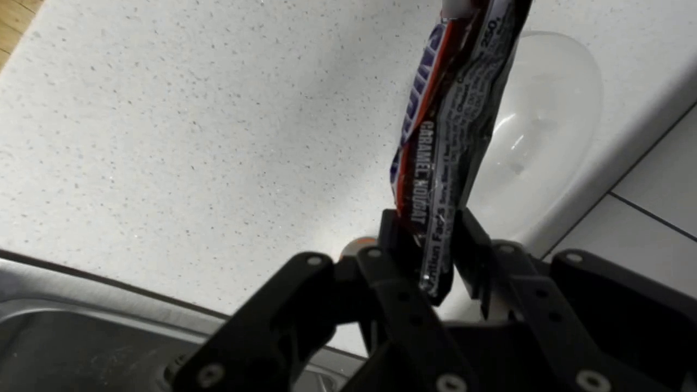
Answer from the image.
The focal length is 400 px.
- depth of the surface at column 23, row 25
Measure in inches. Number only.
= 9.9
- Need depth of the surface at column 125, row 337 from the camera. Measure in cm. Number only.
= 39.9
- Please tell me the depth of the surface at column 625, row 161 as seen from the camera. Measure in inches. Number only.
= 21.7
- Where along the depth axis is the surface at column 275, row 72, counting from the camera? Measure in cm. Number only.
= 32.4
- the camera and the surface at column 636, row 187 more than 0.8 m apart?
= no
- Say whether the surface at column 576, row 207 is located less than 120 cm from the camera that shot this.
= yes
